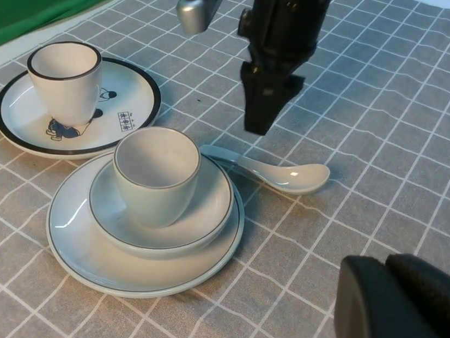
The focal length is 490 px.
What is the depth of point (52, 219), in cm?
45.0
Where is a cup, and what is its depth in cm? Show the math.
Position in the image: (157, 154)
Opposite edges: (143, 224), (163, 127)
Size in pixels = √((163 − 143)² + (224 − 127)²) = 99 px
True size ≈ 8.8 cm
Distance = focal length × true size / size in pixels = 490 × 8.8 / 99 = 43.6 cm
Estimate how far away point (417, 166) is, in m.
0.54
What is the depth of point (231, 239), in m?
0.44
